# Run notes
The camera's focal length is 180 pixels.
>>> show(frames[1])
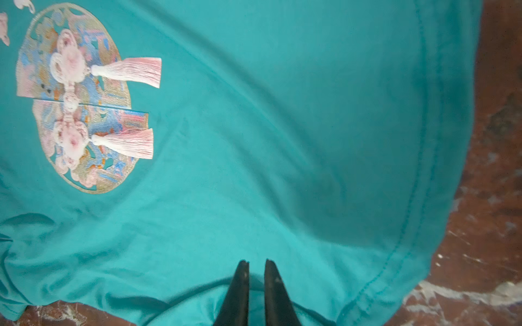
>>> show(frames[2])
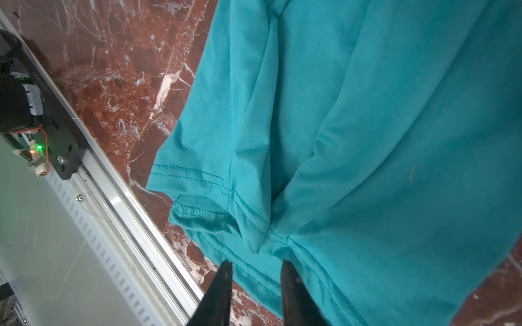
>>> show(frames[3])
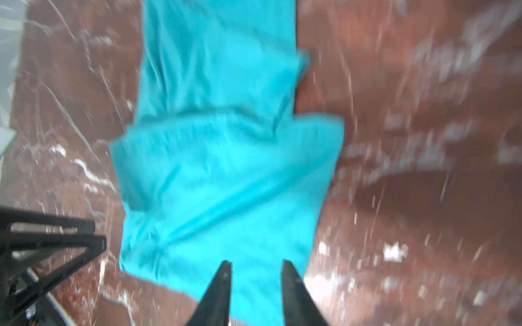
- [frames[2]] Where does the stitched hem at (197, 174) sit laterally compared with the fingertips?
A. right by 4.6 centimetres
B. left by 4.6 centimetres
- B. left by 4.6 centimetres
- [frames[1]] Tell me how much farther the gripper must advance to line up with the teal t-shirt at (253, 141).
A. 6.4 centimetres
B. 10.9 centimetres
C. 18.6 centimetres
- A. 6.4 centimetres
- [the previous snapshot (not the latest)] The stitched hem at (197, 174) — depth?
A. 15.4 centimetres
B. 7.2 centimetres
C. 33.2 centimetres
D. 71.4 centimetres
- A. 15.4 centimetres
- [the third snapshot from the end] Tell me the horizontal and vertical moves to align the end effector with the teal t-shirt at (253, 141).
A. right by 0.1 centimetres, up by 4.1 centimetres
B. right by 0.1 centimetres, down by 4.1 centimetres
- A. right by 0.1 centimetres, up by 4.1 centimetres
